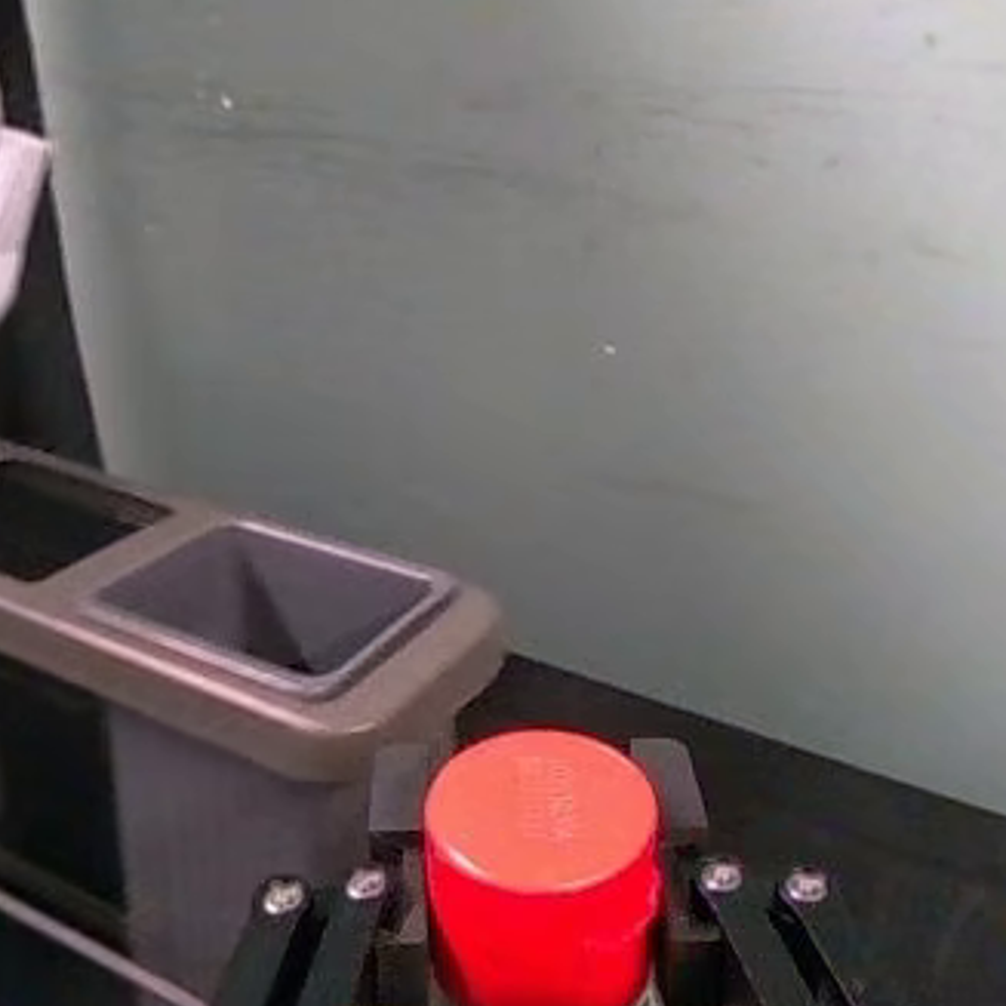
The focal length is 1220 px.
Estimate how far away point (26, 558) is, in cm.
28.1
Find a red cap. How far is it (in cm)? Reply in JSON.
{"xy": [542, 822], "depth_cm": 13.3}
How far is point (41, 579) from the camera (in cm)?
27.2
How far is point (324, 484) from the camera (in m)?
0.963
